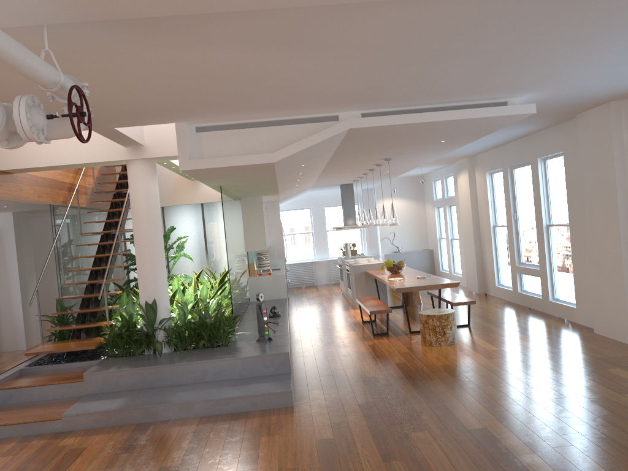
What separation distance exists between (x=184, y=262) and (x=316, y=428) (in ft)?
21.8

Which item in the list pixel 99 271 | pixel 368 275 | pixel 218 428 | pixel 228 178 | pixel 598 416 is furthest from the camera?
pixel 368 275

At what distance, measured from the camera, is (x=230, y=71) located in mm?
3576

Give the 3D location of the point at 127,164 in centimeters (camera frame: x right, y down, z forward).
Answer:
(-211, -80, 617)

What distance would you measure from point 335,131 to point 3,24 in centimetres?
317

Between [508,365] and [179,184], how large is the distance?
274 inches

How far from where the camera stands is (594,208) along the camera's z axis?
21.3 feet

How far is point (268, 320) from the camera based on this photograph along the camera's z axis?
7686 millimetres

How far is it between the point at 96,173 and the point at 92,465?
20.1 feet

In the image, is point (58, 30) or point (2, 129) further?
point (58, 30)

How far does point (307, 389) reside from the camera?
18.0ft

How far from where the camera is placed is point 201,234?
34.4 ft

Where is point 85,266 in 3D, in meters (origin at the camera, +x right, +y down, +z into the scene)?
(-3.62, 0.49, 8.62)

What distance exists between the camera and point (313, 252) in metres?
15.2

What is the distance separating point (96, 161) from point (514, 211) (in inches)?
260

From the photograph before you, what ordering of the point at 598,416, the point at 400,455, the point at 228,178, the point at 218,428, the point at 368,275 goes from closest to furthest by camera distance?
1. the point at 400,455
2. the point at 598,416
3. the point at 218,428
4. the point at 228,178
5. the point at 368,275

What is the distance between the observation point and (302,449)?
404 centimetres

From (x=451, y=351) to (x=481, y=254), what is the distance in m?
4.68

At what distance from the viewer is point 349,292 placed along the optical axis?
11.3 m

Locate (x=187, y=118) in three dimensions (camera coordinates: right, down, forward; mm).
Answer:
(-1131, -1048, 4855)

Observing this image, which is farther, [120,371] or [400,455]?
[120,371]

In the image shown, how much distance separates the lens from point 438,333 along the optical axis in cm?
677

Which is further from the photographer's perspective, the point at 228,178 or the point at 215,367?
the point at 228,178
